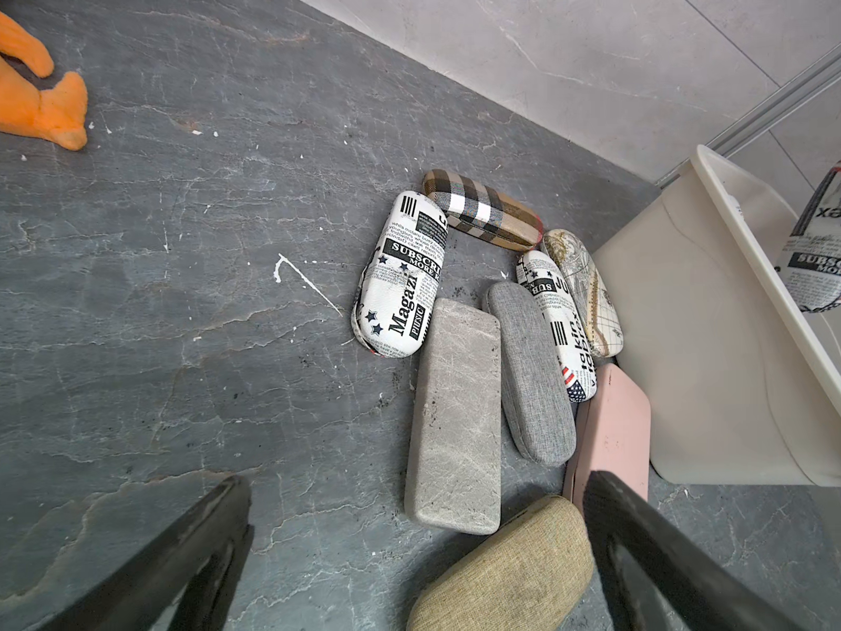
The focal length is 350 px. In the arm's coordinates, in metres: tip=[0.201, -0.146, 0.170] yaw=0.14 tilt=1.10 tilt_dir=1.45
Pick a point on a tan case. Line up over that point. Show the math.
Tan case: pixel (506, 561)
Spot straight below the gripper: (301, 523)
Offset right in the image ≈ 0.130 m
Offset up in the image ≈ -0.019 m
Image right, in the arm's axes = (cos(yaw), sin(yaw)) = (cos(0.14), sin(0.14)) = (0.990, 0.140)
Image up, in the arm's axes = (-sin(yaw), cos(yaw)) = (-0.140, 0.990)
Move = offset right × image right + offset up × image up = 0.130 × (0.990, 0.140) + (-0.019) × (-0.140, 0.990) = (0.131, -0.001) m
Target = tip + move = (0.201, -0.146) + (0.131, -0.001) = (0.332, -0.147) m
Distance to move = √(0.131² + (-0.001)²) = 0.131 m
Lined up already (within 0.02 m)? 0.131 ≥ 0.02, so no
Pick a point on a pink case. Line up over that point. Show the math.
Pink case: pixel (616, 426)
Spot straight below the gripper: (301, 523)
Offset right in the image ≈ 0.275 m
Offset up in the image ≈ 0.077 m
Image right, in the arm's axes = (cos(yaw), sin(yaw)) = (cos(0.14), sin(0.14)) = (0.990, 0.140)
Image up, in the arm's axes = (-sin(yaw), cos(yaw)) = (-0.140, 0.990)
Move = offset right × image right + offset up × image up = 0.275 × (0.990, 0.140) + 0.077 × (-0.140, 0.990) = (0.261, 0.115) m
Target = tip + move = (0.201, -0.146) + (0.261, 0.115) = (0.462, -0.031) m
Distance to move = √(0.261² + 0.115²) = 0.285 m
Lined up already (within 0.02 m)? 0.285 ≥ 0.02, so no
